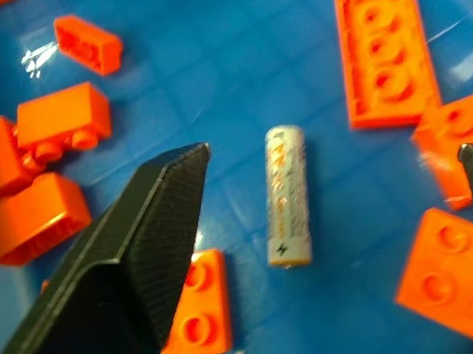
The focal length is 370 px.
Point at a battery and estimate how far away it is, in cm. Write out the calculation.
Pixel: (287, 196)
Opposite edges: (287, 125), (290, 266)
Span in the image = √((290 − 287)² + (266 − 125)²) = 141 px
Physical span ≈ 5.0 cm
Distance = focal length × physical span / span in the image = 370 × 5.0 / 141 = 13.1 cm
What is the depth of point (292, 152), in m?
0.133
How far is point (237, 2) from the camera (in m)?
0.177
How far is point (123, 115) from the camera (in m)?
0.158
